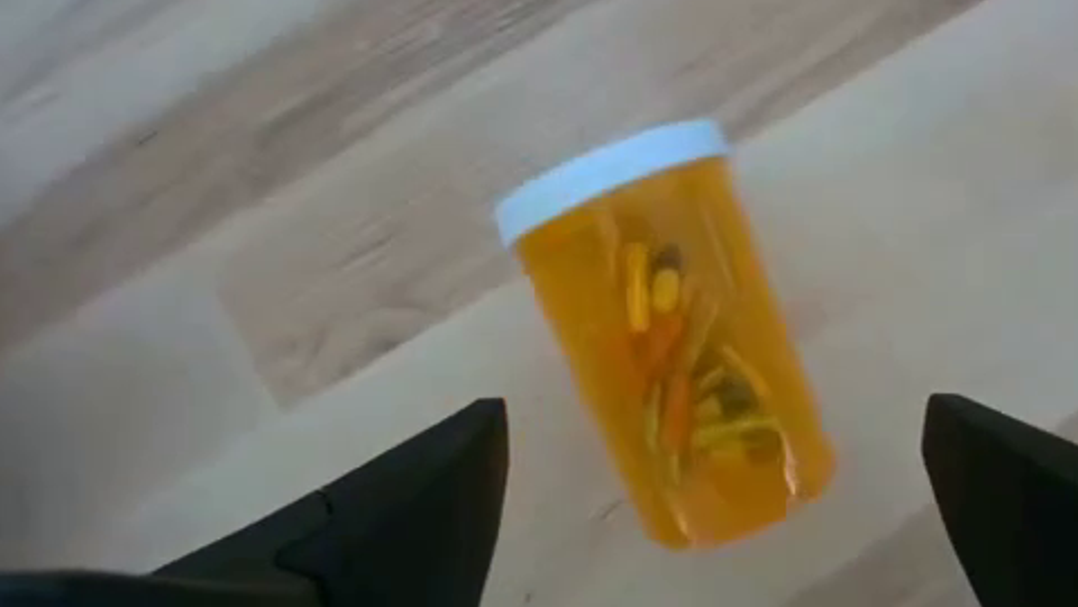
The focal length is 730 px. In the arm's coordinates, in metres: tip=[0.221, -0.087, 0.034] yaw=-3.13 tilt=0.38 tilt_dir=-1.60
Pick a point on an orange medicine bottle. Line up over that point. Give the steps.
Orange medicine bottle: at (665, 351)
Going straight down, the gripper lands at: (703, 412)
Gap right in the picture: about -0.007 m
Gap up in the picture: about 0.011 m
Picture right, in the arm's axes = (cos(yaw), sin(yaw)) = (cos(-3.13), sin(-3.13)) = (-1.000, -0.012)
Picture up, in the arm's axes = (-sin(yaw), cos(yaw)) = (0.012, -1.000)
Move = gap right * picture right + gap up * picture up = -0.007 * (-1.000, -0.012) + 0.011 * (0.012, -1.000) = (0.007, -0.011) m
Target = tip + move = (0.221, -0.087) + (0.007, -0.011) = (0.228, -0.098) m
Length of the move = sqrt(0.007^2 + (-0.011)^2) = 0.013 m
Already lined up (within 0.02 m)? 0.013 < 0.02, so yes
